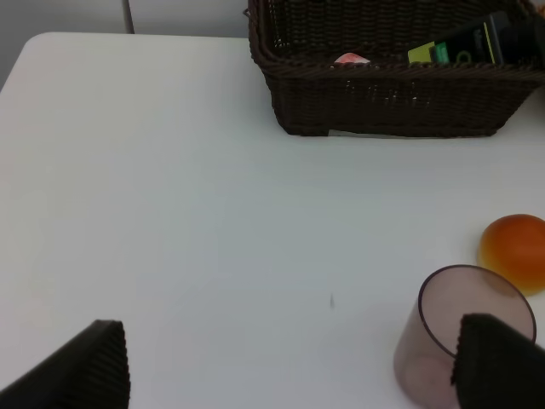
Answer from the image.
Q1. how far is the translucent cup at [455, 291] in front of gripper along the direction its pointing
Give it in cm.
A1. 18.6 cm

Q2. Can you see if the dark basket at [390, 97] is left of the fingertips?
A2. No

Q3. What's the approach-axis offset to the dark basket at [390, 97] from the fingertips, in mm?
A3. 394 mm

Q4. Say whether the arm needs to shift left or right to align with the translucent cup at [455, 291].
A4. Right

